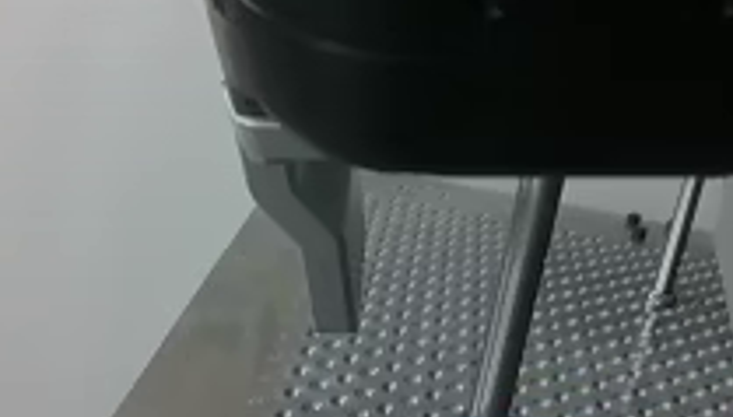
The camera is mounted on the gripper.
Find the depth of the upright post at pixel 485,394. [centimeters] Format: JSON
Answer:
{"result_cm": 29.7}
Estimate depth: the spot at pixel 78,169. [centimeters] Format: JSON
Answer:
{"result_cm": 129.8}
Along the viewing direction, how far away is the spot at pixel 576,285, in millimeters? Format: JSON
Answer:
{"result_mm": 622}
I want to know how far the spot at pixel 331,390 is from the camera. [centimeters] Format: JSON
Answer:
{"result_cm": 46.1}
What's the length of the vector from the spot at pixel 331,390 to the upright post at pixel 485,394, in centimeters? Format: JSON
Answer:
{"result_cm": 17.3}
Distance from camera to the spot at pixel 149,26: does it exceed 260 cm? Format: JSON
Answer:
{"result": false}
